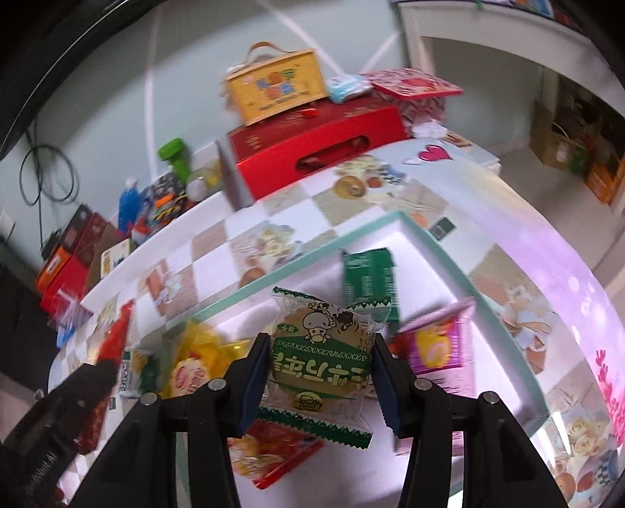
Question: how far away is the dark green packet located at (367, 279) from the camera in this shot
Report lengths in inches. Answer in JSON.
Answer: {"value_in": 7.6}

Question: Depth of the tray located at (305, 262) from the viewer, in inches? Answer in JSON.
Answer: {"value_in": 9.0}

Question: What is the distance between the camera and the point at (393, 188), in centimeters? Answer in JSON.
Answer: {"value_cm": 27.8}

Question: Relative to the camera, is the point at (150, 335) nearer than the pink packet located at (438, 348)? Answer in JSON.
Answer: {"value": false}

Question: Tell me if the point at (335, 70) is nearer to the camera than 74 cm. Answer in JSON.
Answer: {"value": true}

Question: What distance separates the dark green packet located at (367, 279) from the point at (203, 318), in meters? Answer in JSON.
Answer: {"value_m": 0.170}

